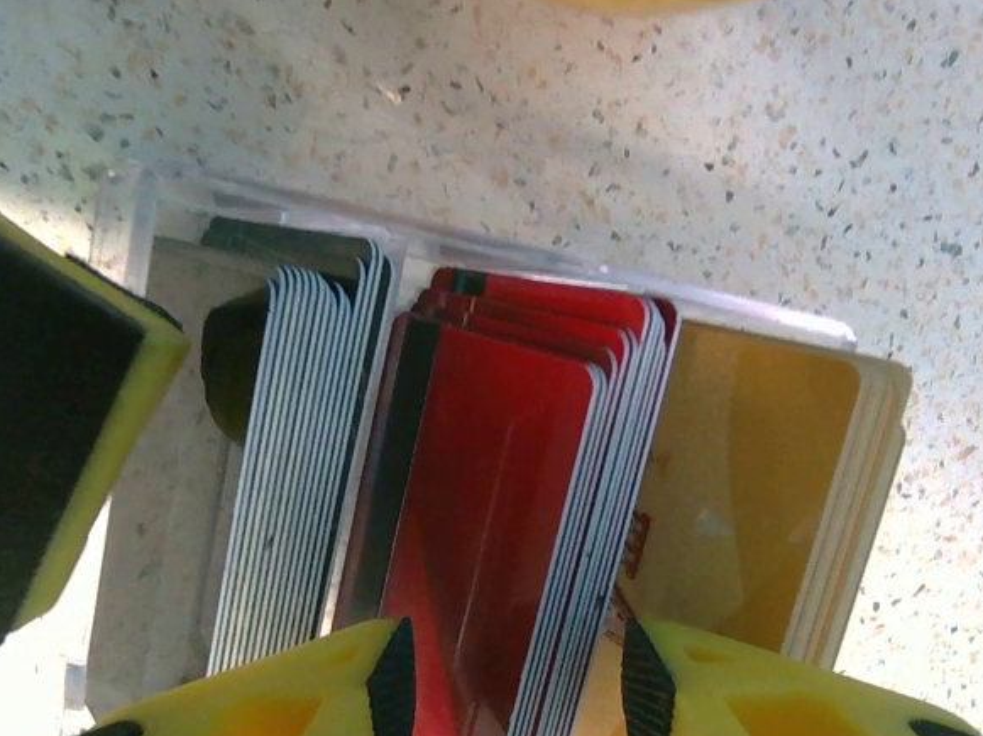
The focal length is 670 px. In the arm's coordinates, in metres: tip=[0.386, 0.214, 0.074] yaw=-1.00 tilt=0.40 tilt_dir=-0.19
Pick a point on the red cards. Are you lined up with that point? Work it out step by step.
Red cards: at (493, 484)
Spot straight below the gripper: (519, 652)
Gap right in the image: about -0.002 m
Gap up in the image: about 0.024 m
Image right, in the arm's axes = (cos(yaw), sin(yaw)) = (cos(-1.00), sin(-1.00)) = (0.540, -0.841)
Image up, in the arm's axes = (-sin(yaw), cos(yaw)) = (0.841, 0.540)
Move = gap right * image right + gap up * image up = -0.002 * (0.540, -0.841) + 0.024 * (0.841, 0.540) = (0.019, 0.015) m
New position = tip + move = (0.386, 0.214) + (0.019, 0.015) = (0.405, 0.229) m
Length of the move = sqrt(0.019^2 + 0.015^2) = 0.024 m
Lined up (within 0.02 m)? 0.024 >= 0.02, so no
